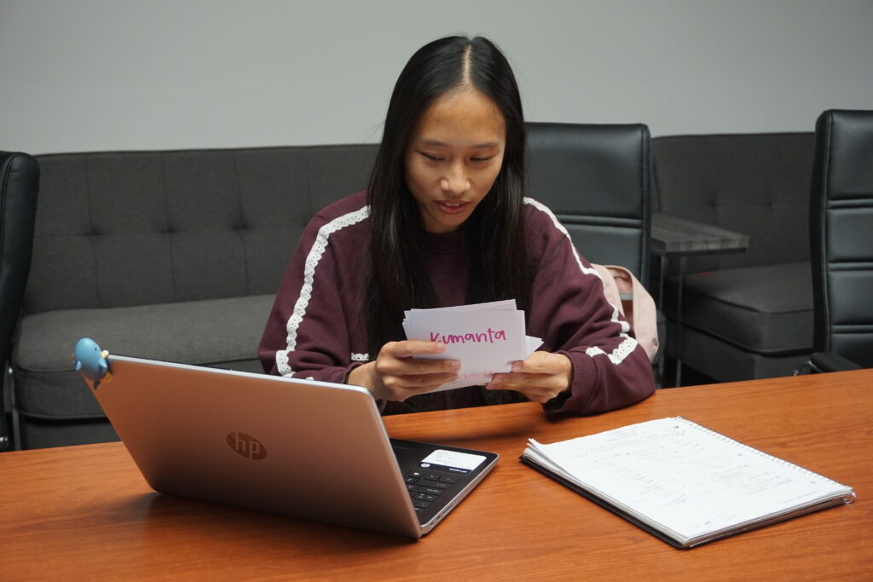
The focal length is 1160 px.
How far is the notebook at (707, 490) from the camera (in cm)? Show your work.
Edge pixels: (521, 456), (853, 498)
True size ≈ 37.5 cm
Apparent size = √((853 − 521)² + (498 − 456)²) = 335 px
Depth = focal length × true size / apparent size = 1160 × 37.5 / 335 = 129.9 cm
